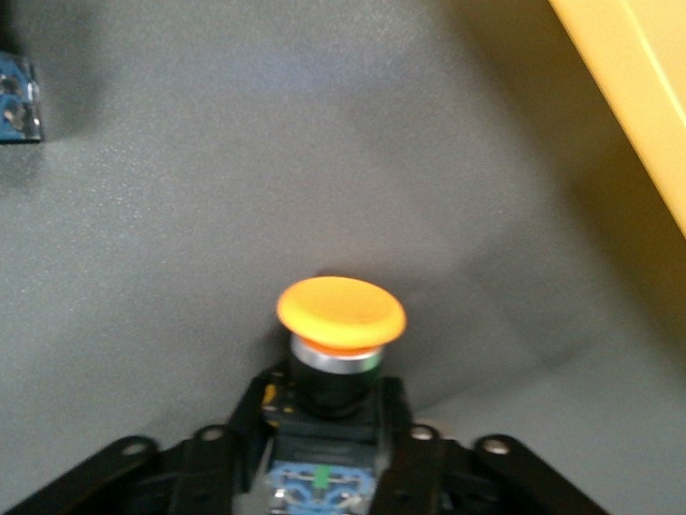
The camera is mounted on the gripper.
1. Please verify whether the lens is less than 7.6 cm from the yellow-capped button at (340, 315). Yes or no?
No.
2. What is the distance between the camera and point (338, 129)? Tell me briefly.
It's 13.3 cm away.
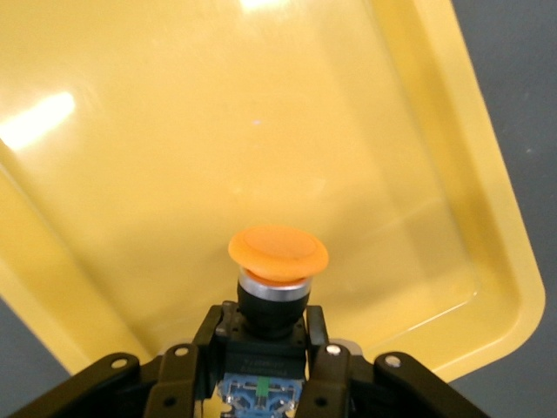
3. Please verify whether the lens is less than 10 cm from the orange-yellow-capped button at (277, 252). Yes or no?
No.
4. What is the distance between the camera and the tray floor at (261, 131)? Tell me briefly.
It's 19.0 cm away.
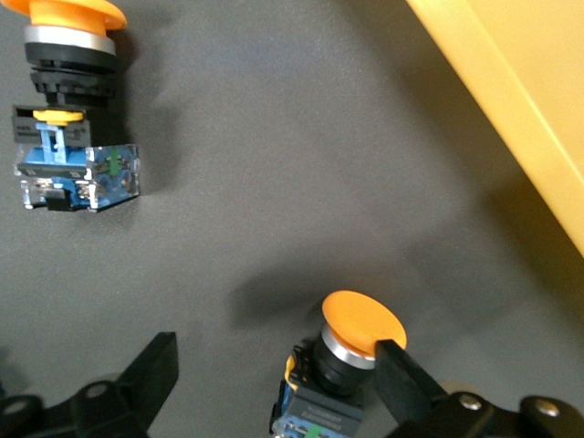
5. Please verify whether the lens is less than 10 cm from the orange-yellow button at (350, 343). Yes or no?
No.
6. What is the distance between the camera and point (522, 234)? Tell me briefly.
It's 16.1 cm away.
